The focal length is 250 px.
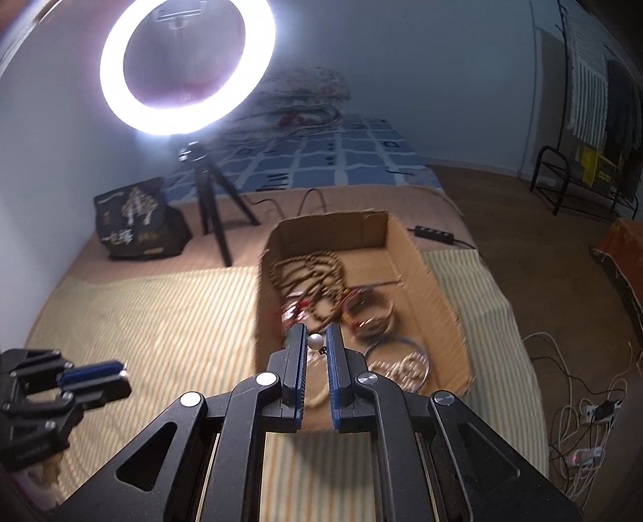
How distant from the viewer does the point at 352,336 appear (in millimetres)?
263

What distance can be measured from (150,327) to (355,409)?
0.343 meters

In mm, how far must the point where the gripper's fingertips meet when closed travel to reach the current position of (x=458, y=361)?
140

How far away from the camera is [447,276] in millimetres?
312

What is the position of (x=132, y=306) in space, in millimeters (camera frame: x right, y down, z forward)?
(-306, 65, 326)

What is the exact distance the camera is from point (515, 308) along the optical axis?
0.605m

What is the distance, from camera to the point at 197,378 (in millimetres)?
239

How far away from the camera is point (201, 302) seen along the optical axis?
324 millimetres

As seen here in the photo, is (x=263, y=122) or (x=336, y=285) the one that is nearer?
(x=336, y=285)

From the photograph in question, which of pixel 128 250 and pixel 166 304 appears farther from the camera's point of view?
pixel 128 250

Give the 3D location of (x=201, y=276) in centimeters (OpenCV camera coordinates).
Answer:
(-18.2, 1.4, 36.2)

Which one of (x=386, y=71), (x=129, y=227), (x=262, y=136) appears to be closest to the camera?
(x=129, y=227)

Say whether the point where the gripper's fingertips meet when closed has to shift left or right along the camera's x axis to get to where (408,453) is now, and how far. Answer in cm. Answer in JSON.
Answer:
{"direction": "right", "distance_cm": 2.1}

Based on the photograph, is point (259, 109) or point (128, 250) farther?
point (259, 109)

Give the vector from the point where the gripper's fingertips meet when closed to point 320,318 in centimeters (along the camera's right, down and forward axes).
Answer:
(0.4, 2.3, 15.2)

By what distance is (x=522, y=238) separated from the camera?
0.846 metres

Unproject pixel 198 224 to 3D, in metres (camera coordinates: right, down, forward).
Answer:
(-0.260, -0.093, 0.497)

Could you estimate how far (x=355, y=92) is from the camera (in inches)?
47.68

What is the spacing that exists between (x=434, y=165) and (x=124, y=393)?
1.805 m

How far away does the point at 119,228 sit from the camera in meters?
0.386

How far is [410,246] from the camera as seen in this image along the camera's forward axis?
28.1cm

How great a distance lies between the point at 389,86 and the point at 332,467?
166.3 centimetres

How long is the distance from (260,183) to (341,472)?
25.80 inches

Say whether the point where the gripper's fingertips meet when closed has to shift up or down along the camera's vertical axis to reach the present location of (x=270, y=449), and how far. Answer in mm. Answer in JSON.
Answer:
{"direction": "down", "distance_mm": 135}

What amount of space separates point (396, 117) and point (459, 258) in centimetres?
136.4

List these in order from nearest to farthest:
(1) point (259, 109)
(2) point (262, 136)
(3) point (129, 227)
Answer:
(3) point (129, 227)
(1) point (259, 109)
(2) point (262, 136)

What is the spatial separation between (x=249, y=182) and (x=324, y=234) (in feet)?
1.357
